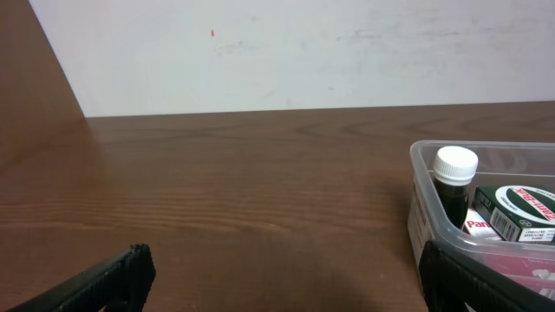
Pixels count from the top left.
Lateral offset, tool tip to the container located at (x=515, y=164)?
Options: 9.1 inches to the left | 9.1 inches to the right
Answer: 9.1 inches to the right
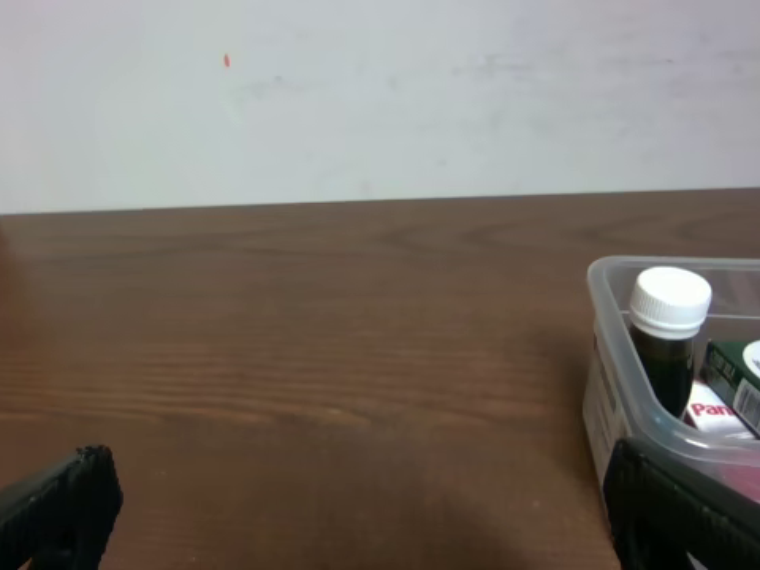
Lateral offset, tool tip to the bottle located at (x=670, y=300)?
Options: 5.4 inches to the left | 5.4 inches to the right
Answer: 5.4 inches to the right
